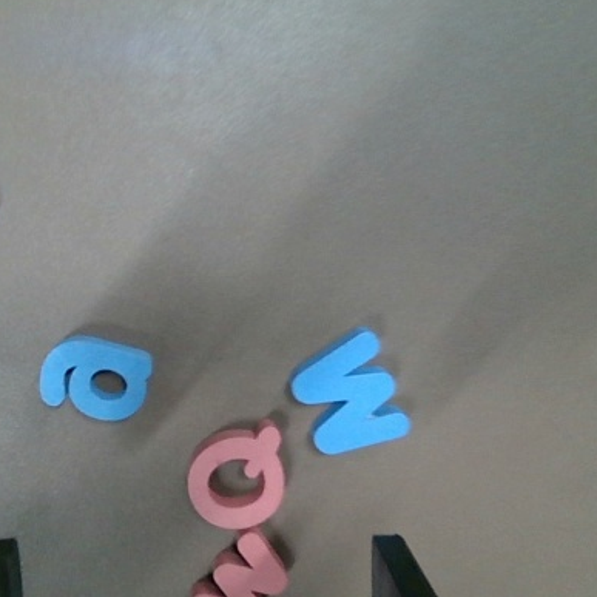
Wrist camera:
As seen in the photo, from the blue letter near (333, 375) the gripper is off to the left.
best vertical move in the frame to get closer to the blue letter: up
